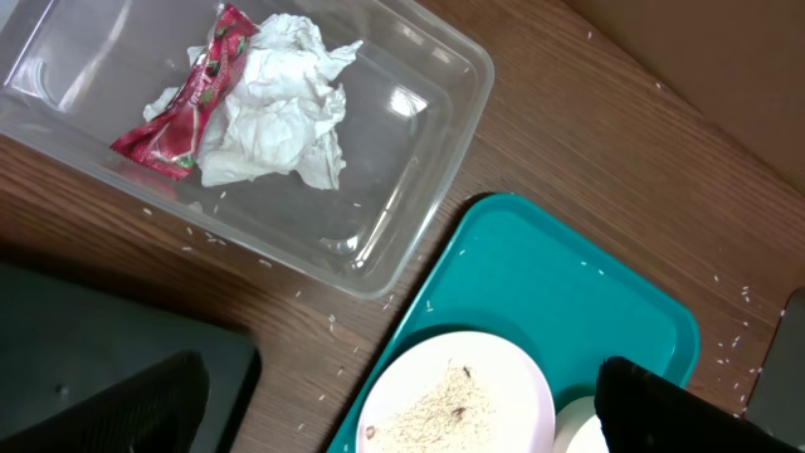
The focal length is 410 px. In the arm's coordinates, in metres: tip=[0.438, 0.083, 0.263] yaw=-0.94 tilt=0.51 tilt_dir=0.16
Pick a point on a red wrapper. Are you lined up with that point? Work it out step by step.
Red wrapper: pixel (160, 145)
Going straight down, the gripper lands at: (335, 276)
Offset right in the image ~ -0.121 m
Offset up in the image ~ 0.090 m
Image right, in the arm's axes = (cos(yaw), sin(yaw)) = (cos(-0.94), sin(-0.94)) = (0.590, -0.808)
Image up, in the arm's axes = (-sin(yaw), cos(yaw)) = (0.808, 0.590)
Move = offset right * image right + offset up * image up = -0.121 * (0.590, -0.808) + 0.090 * (0.808, 0.590) = (0.001, 0.151) m
Target = tip + move = (0.438, 0.083) + (0.001, 0.151) = (0.439, 0.234) m
Length of the move = sqrt(0.001**2 + 0.151**2) = 0.151 m
Lined up (within 0.02 m)? 0.151 >= 0.02, so no
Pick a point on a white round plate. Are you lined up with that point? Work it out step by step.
White round plate: pixel (507, 373)
Going straight down, the gripper lands at: (335, 276)
Offset right in the image ~ 0.168 m
Offset up in the image ~ -0.104 m
Image right, in the arm's axes = (cos(yaw), sin(yaw)) = (cos(-0.94), sin(-0.94)) = (0.590, -0.808)
Image up, in the arm's axes = (-sin(yaw), cos(yaw)) = (0.808, 0.590)
Move = offset right * image right + offset up * image up = 0.168 * (0.590, -0.808) + (-0.104) * (0.808, 0.590) = (0.015, -0.197) m
Target = tip + move = (0.438, 0.083) + (0.015, -0.197) = (0.453, -0.114) m
Length of the move = sqrt(0.015**2 + (-0.197)**2) = 0.198 m
Lined up (within 0.02 m)? 0.198 >= 0.02, so no
